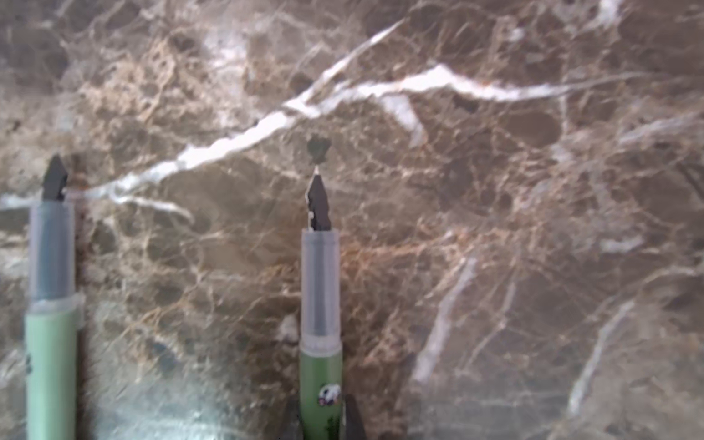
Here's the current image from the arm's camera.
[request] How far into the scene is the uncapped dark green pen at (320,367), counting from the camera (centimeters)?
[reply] 8.1 cm
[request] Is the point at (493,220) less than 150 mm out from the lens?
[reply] yes
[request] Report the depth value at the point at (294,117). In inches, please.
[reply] 3.9 in
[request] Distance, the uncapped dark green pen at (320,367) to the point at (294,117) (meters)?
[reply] 0.071 m
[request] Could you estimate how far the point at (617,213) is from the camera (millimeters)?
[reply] 117 mm
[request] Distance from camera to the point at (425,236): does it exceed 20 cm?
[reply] no
